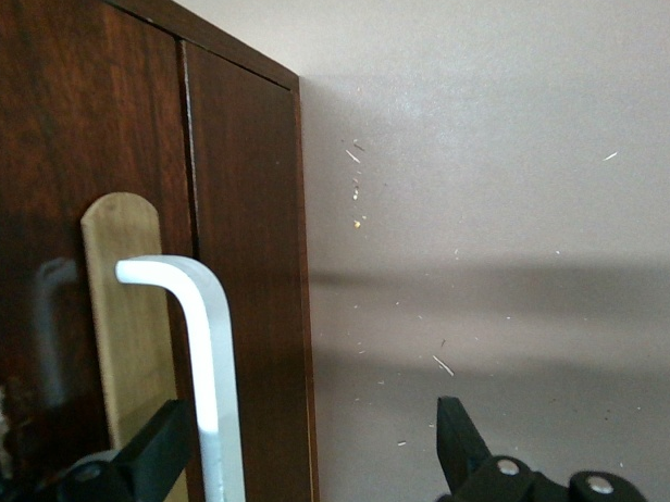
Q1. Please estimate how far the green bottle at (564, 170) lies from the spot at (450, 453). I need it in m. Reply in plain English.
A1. This image doesn't seem to have a green bottle in it.

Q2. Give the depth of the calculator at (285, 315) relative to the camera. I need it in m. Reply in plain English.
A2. I can't tell, because I don't see any calculator.

